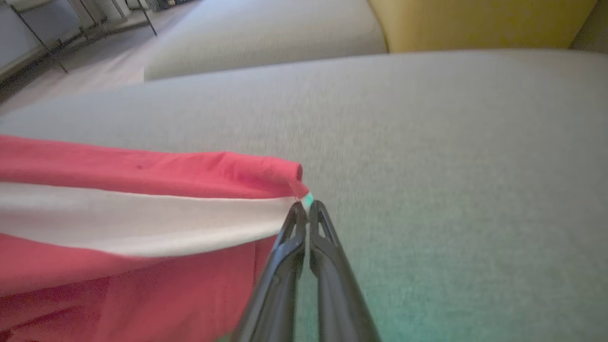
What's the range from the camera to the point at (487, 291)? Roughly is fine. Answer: 0.12 m.
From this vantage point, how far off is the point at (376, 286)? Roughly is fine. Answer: 0.12 m.
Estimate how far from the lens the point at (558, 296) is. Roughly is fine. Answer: 0.11 m.
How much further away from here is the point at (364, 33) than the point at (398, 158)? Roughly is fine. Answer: 0.30 m.
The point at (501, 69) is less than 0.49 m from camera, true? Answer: Yep.
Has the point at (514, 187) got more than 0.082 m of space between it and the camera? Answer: Yep.
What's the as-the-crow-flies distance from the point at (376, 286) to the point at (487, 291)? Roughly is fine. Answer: 0.06 m.
